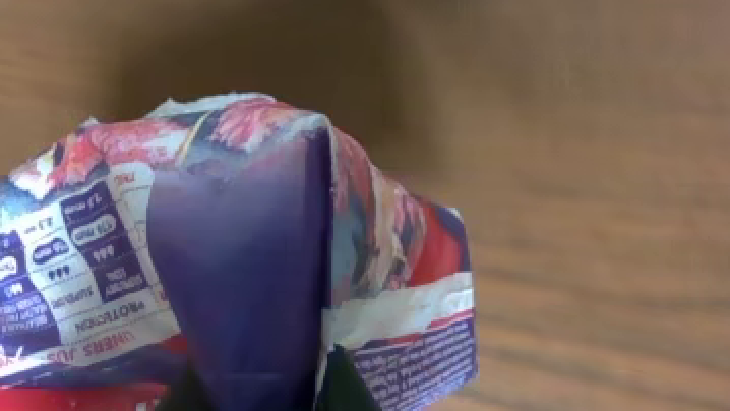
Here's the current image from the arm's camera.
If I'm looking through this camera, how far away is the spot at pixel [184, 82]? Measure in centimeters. 25.4 cm or so.
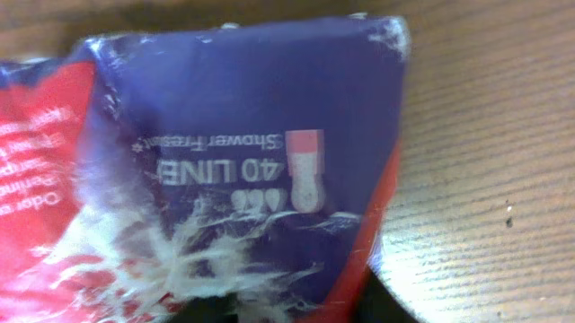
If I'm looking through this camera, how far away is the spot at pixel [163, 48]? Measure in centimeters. 8.8 cm or so.
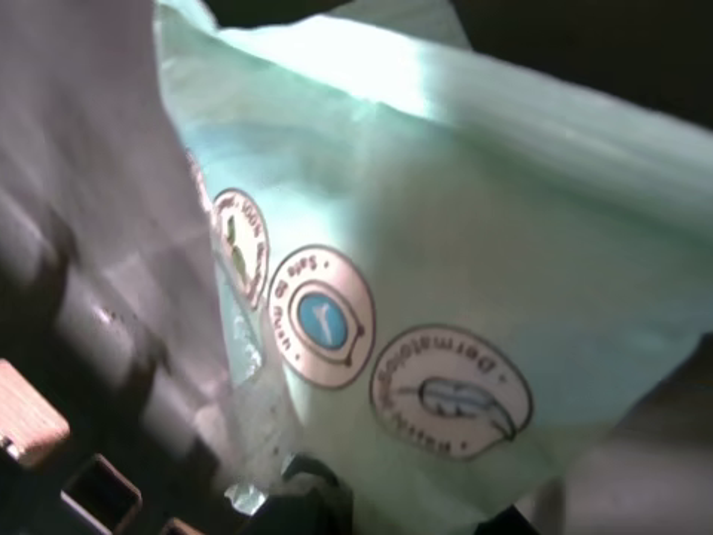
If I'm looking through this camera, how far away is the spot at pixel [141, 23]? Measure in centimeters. 8.6 cm or so.
